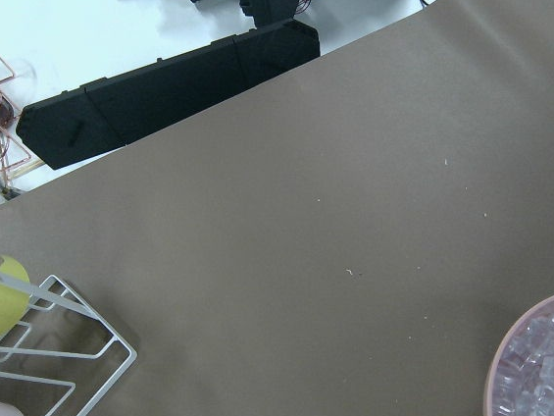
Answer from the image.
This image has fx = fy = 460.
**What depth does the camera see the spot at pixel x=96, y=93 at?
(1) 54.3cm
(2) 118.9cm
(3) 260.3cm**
(1)

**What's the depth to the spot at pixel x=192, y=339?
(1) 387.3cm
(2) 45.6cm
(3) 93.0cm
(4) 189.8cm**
(2)

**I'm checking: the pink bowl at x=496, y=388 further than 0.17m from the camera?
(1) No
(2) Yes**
(2)

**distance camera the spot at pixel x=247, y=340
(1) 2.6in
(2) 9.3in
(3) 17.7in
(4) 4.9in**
(3)

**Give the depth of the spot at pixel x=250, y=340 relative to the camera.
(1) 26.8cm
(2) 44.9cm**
(2)

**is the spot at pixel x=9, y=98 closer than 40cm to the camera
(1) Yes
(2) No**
(2)

